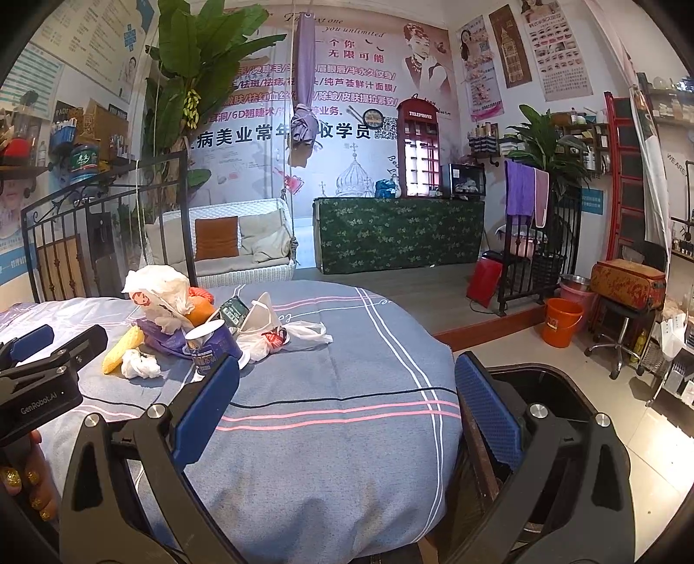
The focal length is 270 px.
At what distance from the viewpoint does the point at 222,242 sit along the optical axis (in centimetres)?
187.6

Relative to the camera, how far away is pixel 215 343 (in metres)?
0.297

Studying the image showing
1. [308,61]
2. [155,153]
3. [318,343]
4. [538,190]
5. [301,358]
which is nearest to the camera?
[301,358]

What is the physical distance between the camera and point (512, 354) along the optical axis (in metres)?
1.321

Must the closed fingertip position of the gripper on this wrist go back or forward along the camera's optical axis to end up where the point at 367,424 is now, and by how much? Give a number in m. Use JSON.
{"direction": "forward", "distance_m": 0.105}

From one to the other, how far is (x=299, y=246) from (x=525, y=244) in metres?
2.181

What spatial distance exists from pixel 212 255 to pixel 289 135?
5.014 feet

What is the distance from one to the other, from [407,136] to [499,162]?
1086mm

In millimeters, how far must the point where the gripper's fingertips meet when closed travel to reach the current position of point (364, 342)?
279

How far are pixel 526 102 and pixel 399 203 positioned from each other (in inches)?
70.59

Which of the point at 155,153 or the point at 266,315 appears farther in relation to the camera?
the point at 155,153

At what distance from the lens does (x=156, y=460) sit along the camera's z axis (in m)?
0.042

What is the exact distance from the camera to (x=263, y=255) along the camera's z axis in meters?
1.674

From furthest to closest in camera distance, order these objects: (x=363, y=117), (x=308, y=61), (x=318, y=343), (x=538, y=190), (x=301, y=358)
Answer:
1. (x=363, y=117)
2. (x=308, y=61)
3. (x=538, y=190)
4. (x=318, y=343)
5. (x=301, y=358)

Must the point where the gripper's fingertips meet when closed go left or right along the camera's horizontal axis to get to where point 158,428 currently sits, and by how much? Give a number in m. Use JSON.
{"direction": "left", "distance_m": 0.056}

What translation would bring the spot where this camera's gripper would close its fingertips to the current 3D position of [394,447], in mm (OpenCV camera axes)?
(41, 117, 81)

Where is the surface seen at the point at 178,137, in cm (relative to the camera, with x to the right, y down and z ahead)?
(-148.1, -124.9, 171.3)

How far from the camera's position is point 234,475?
17.1 centimetres

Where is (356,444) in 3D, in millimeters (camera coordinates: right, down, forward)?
(7, 150, 212)

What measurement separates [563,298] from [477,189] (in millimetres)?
1762

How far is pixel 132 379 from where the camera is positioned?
0.892 ft

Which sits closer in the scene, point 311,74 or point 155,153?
point 155,153

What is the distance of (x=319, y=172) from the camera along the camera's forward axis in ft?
8.746

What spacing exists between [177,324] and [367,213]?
2278 millimetres

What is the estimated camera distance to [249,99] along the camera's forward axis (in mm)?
2229

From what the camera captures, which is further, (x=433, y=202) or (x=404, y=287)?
(x=433, y=202)

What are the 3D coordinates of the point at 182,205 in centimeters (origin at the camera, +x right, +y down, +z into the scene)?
(-68.3, -31.2, 91.1)
